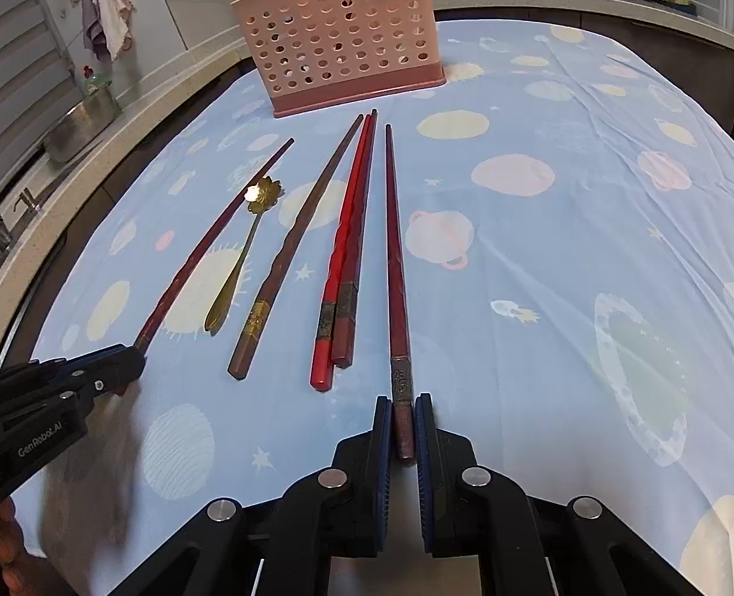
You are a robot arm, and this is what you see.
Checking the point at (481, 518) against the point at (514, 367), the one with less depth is the point at (481, 518).
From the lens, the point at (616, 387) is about 4.1 in away.
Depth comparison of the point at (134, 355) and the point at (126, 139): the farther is the point at (126, 139).
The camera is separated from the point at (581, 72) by 11.0 in.
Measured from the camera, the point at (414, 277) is 6.4 in away.
